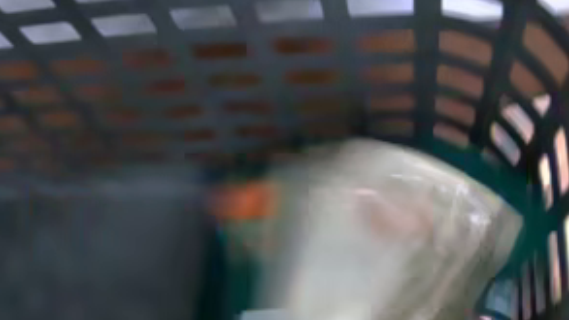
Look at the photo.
Compute the depth of the surface at 117,173 in camera coordinates.
(A) 335.4 cm
(B) 164.5 cm
(C) 80.7 cm
(D) 39.6 cm
D
Compute the depth of the surface at 286,150 in camera coordinates.
(A) 56.9 cm
(B) 35.7 cm
B
Compute the depth of the surface at 267,70 in camera coordinates.
(A) 15.5 cm
(B) 29.1 cm
B
Compute the depth of the surface at 32,35 in camera coordinates.
(A) 17.0 cm
(B) 27.9 cm
B
Compute the depth of the surface at 74,6 in camera coordinates.
(A) 101.8 cm
(B) 51.3 cm
(C) 25.9 cm
C
Compute the depth of the surface at 20,61 in camera coordinates.
(A) 29.7 cm
(B) 16.0 cm
(C) 55.1 cm
A
